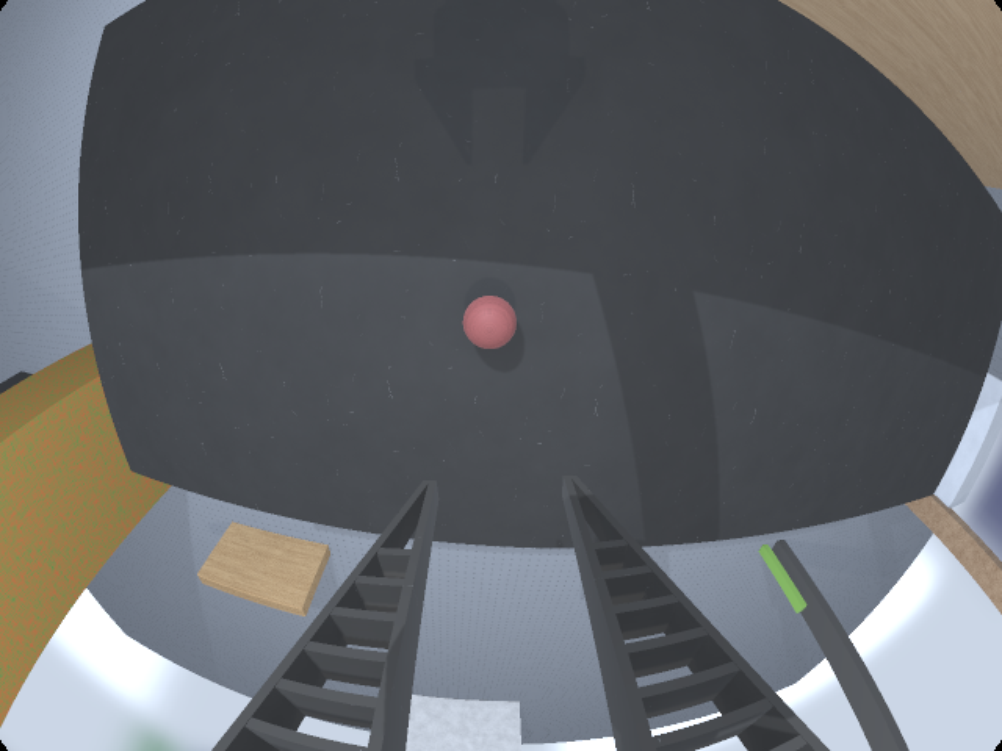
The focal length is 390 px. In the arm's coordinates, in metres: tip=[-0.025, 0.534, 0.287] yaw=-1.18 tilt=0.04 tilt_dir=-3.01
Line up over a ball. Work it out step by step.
Ball: pixel (489, 323)
Where the gripper would land: (497, 314)
Offset right in the image ≈ -0.006 m
Offset up in the image ≈ -0.005 m
Image right, in the arm's axes = (cos(yaw), sin(yaw)) = (cos(-1.18), sin(-1.18)) = (0.381, -0.925)
Image up, in the arm's axes = (-sin(yaw), cos(yaw)) = (0.925, 0.381)
Move = offset right × image right + offset up × image up = -0.006 × (0.381, -0.925) + (-0.005) × (0.925, 0.381) = (-0.007, 0.004) m
Goal = tip + move = (-0.025, 0.534) + (-0.007, 0.004) = (-0.032, 0.538) m
Length of the move = √((-0.007)² + 0.004²) = 0.008 m
Already lined up (within 0.02 m)? 0.008 < 0.02, so yes
